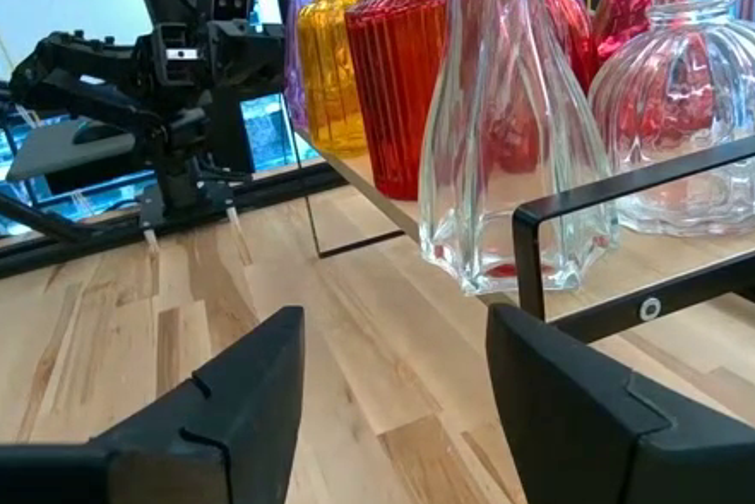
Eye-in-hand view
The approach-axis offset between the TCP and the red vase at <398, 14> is 15.5 centimeters.
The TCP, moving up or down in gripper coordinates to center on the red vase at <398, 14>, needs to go 6.0 centimeters up.
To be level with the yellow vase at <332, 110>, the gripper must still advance 26.9 centimeters.
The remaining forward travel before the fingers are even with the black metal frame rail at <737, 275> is 5.7 centimeters.
